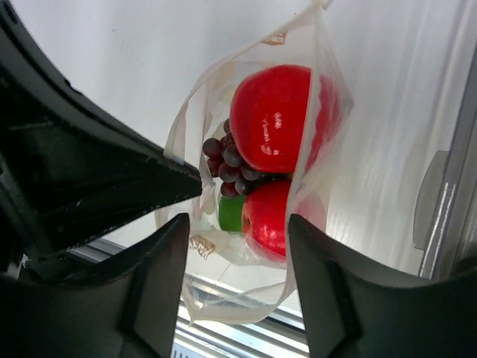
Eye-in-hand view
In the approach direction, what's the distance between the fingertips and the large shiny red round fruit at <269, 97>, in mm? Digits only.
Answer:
67
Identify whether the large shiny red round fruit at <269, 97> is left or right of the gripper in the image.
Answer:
right
